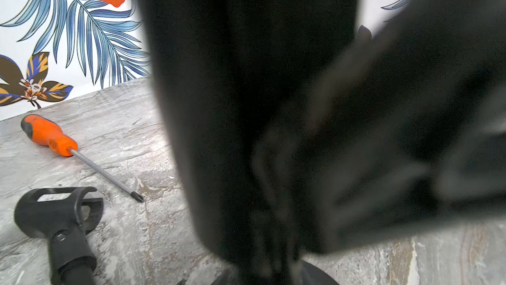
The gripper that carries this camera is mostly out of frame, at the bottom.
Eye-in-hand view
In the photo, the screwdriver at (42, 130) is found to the left of the gripper.
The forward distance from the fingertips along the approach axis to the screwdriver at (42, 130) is 7.9 inches.
